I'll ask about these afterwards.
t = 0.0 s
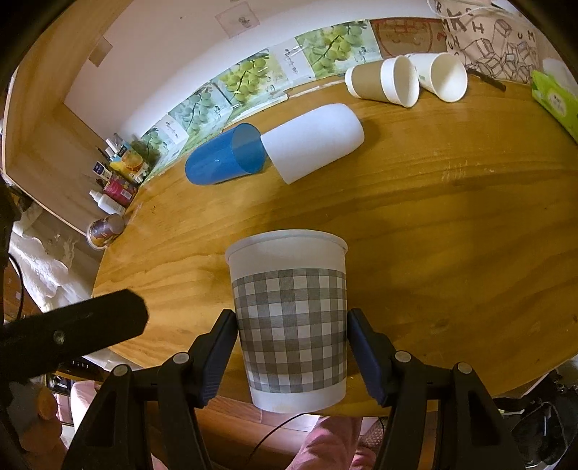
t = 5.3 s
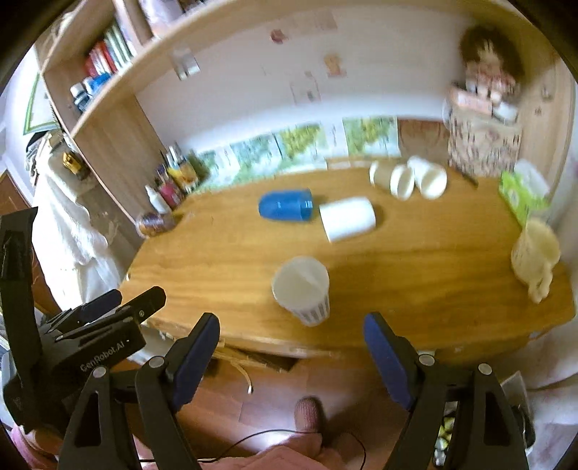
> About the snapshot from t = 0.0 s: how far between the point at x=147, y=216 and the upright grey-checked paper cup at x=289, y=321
The distance separating the point at x=147, y=216 and the upright grey-checked paper cup at x=289, y=321 is roughly 17.0in.
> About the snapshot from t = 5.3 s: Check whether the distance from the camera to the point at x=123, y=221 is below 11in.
No.
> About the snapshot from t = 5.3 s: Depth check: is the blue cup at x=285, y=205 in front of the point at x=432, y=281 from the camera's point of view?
No.
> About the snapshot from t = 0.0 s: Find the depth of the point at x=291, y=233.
The camera is separated from the point at x=291, y=233 by 3.9in.
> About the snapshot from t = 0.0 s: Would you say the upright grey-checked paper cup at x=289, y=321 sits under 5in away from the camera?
Yes.
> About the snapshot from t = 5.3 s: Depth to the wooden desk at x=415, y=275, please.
Relative to the camera, the wooden desk at x=415, y=275 sits at a depth of 12.5in.
